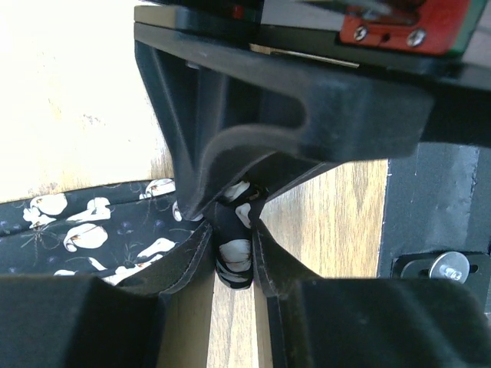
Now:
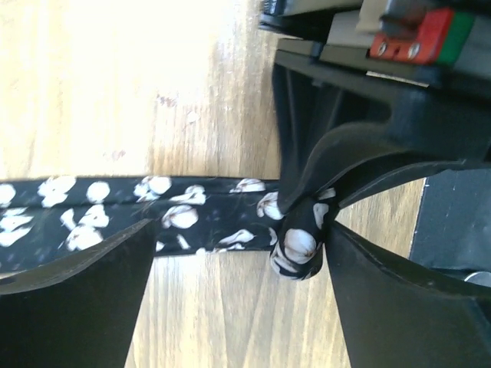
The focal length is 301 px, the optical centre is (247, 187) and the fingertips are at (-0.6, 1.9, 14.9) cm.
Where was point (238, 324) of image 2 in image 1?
[215, 347]
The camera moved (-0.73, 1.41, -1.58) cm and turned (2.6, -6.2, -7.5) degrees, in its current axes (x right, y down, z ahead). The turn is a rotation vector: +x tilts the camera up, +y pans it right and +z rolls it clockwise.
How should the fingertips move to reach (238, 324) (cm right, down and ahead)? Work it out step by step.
In image 1: (215, 347)
Lens distortion: small
With the camera's turn undone = (215, 347) rotated by (-2.6, 6.2, 7.5) degrees = (225, 360)
Shift in y = 360 - 324 = 36 px
Pixels from centre = 360 - 187 = 173 px
Depth = (focal length · move down - pixels from centre · move ahead) / shift = (301 · 1.41 - 173 · (-1.58)) / 36 = (424.41 - (-273.34)) / 36 = 697.75 / 36 = 19.4 cm
Right of the camera = (x - centre x) · depth / focal length = (238 - 247) · 19.4 / 301 = -0.6 cm
Down from the camera = (y - centre y) · depth / focal length = (324 - 187) · 19.4 / 301 = 8.8 cm
Offset = (right, down, depth) - fingertips = (-0.6, 8.8, 19.4) - (-0.6, 1.9, 14.9) = (0.0, 6.9, 4.5) cm
Between the fingers? no
